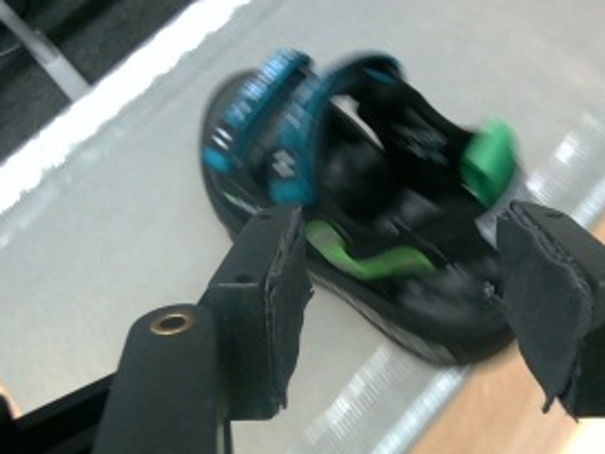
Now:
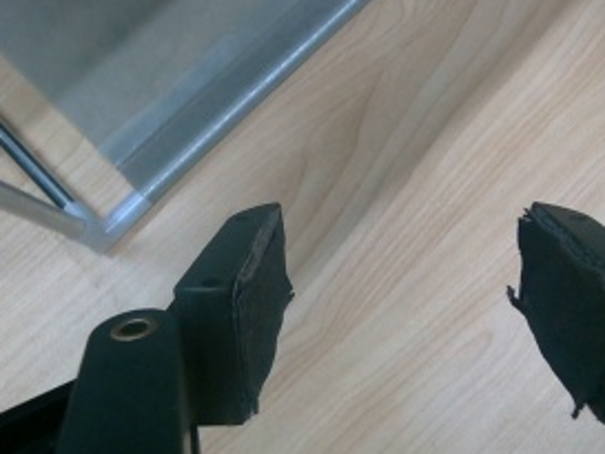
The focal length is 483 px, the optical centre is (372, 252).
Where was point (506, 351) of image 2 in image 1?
out of view
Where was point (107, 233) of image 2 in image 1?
out of view
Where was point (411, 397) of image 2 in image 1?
out of view
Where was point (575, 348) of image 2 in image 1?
on the gripper
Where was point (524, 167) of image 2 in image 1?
out of view
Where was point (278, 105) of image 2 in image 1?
out of view
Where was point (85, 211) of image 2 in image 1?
out of view
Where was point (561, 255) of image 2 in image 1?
on the gripper
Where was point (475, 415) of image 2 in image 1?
out of view
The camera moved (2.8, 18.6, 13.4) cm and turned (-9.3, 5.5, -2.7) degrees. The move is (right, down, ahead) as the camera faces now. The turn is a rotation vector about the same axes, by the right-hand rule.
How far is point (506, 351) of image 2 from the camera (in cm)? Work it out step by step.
In image 1: out of view, so can't triangulate
Depth by eye ≈ 22.7 cm
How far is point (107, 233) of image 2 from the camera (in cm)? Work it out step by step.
In image 1: out of view, so can't triangulate
Depth by eye ≈ 22.9 cm
